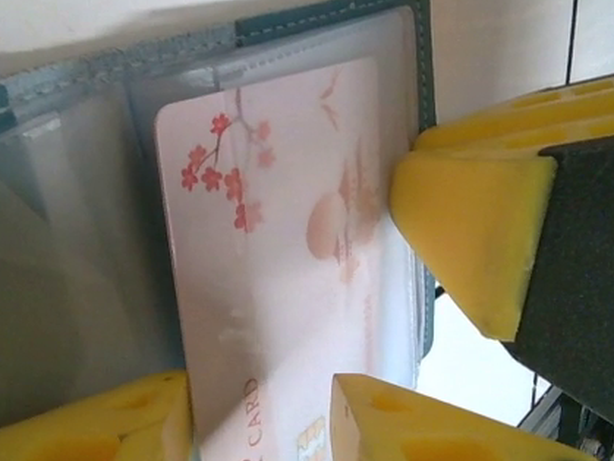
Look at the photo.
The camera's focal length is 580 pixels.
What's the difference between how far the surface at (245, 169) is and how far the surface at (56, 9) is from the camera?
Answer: The surface at (245, 169) is farther by 2.3 cm.
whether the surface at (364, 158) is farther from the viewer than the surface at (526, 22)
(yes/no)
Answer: no
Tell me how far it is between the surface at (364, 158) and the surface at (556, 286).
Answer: I get 4.4 cm.
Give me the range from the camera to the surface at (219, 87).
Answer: The depth is 9.1 cm.
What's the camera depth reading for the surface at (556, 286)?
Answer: Close to 9.8 cm.
